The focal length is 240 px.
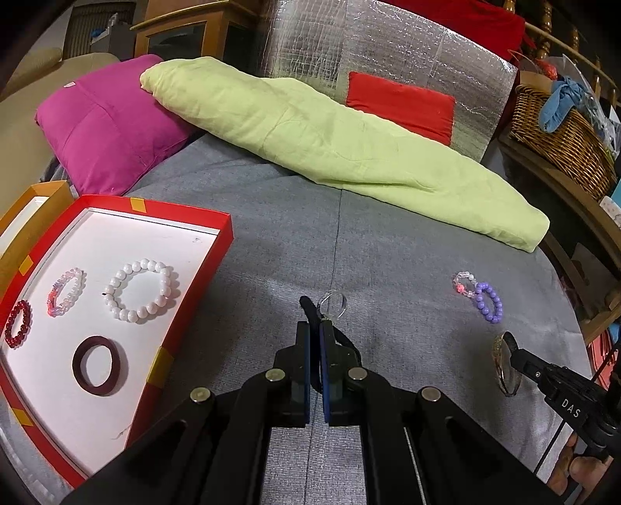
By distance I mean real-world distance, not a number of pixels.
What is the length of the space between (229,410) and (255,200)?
27.0cm

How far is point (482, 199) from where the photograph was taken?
35.9 cm

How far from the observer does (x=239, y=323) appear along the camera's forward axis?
0.594 ft

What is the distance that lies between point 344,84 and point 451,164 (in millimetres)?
590

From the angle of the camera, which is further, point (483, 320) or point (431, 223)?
point (431, 223)

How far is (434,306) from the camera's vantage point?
0.745ft

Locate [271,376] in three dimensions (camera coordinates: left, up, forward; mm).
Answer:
(14, -40, 79)

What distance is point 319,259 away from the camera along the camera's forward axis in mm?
247

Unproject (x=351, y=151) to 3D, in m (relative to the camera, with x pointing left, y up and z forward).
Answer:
(-0.064, 0.179, 0.337)

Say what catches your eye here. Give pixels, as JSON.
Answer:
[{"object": "clear ring-shaped charm", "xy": [333, 302]}, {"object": "dark red bead bracelet", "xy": [17, 323]}, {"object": "pink-and-clear bead bracelet", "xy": [67, 291]}, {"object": "black elastic hair tie", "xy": [310, 310]}, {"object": "white pearl-like bead bracelet", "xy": [141, 289]}, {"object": "smooth maroon bangle", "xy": [100, 366]}]

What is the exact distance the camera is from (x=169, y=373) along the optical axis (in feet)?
0.447

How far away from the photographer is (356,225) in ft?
0.974

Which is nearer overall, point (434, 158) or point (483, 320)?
point (483, 320)

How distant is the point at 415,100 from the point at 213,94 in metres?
0.710

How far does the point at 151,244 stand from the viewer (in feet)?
0.664

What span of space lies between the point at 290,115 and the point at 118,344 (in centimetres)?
35.9

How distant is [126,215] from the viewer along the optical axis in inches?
8.74

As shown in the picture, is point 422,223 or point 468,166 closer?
point 422,223
